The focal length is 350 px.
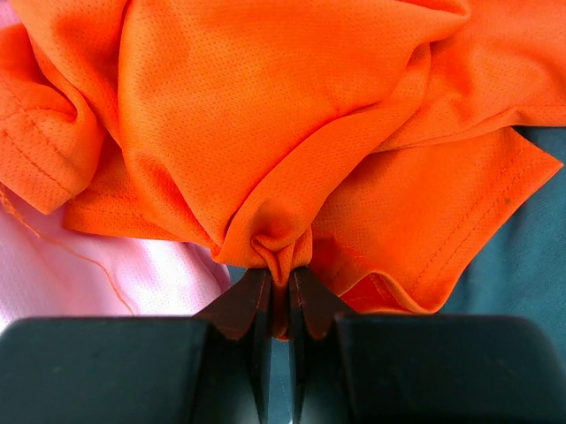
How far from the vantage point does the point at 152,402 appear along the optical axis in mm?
32

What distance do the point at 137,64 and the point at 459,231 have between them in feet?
0.465

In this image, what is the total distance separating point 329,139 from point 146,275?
95 mm

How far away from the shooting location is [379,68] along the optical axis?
11.6cm

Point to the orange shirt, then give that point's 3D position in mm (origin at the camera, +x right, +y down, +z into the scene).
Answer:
[265, 115], at (-4, -30, 110)

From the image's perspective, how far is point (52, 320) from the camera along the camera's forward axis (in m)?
0.034

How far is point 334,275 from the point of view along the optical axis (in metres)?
0.144

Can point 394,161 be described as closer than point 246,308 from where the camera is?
No

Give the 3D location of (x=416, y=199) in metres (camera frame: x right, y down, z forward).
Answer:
(0.060, -0.005, 0.151)

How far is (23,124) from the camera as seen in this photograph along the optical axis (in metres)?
0.094

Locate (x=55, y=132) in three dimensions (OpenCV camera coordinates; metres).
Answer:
(-0.063, -0.022, 0.097)

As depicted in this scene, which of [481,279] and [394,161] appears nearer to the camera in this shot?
[394,161]

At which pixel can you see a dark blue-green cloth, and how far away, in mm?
(531,256), 155 mm

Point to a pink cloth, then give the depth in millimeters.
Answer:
(132, 273), 147 millimeters

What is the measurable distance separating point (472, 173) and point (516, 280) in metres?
0.055

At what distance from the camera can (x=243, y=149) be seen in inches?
4.35

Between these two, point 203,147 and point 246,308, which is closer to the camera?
point 246,308

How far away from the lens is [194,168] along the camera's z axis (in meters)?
0.108

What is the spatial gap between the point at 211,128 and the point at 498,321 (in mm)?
93

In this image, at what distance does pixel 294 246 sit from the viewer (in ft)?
0.385
